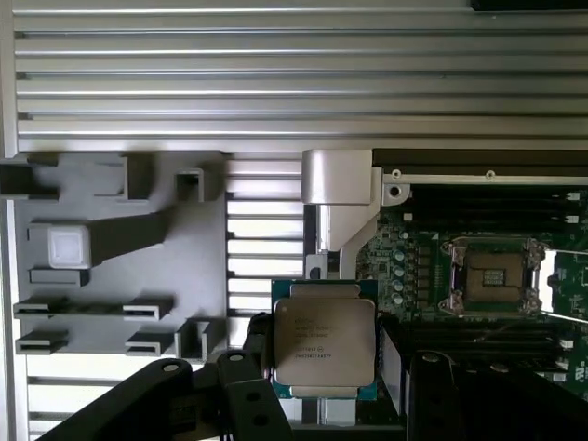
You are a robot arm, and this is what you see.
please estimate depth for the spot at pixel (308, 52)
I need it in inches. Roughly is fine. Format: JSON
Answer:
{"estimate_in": 14}
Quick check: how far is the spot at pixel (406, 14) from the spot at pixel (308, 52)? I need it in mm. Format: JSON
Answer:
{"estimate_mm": 99}
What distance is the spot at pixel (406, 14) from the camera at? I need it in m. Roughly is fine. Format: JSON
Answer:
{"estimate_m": 0.35}
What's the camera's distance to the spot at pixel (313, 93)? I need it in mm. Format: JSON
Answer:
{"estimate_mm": 351}
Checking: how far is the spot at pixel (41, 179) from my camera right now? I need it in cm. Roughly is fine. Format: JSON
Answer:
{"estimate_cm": 36}
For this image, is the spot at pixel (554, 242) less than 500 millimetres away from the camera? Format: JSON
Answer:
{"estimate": true}
